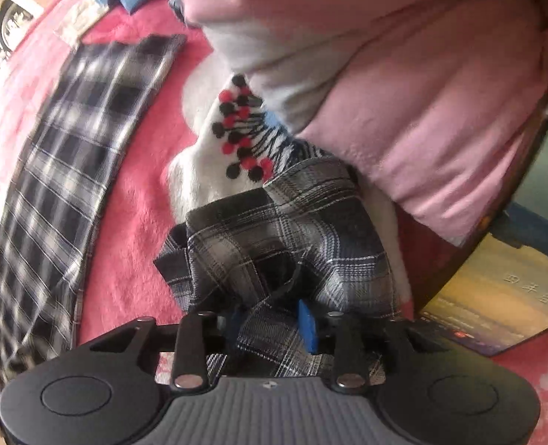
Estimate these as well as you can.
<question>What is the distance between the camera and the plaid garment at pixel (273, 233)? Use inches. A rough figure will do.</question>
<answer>approximately 5 inches</answer>
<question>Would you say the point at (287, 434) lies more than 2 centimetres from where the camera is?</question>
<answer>yes</answer>
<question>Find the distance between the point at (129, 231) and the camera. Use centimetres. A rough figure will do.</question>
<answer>approximately 18 centimetres</answer>
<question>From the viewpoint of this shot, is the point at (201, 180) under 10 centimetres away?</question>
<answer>no</answer>
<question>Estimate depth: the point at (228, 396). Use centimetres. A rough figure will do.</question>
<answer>approximately 5 centimetres</answer>
